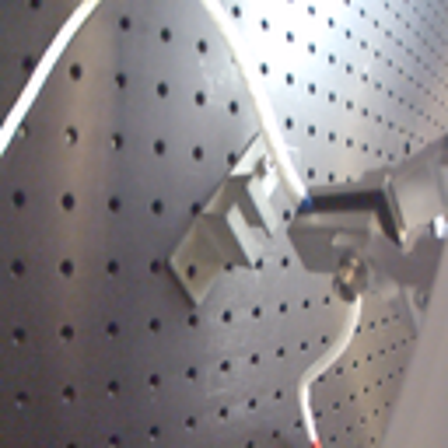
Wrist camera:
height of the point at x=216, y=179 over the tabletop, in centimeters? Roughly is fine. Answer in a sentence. The point at x=216, y=179 is 0 cm above the tabletop.
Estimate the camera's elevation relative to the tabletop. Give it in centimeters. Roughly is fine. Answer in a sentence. The lens's height over the tabletop is 18 cm.
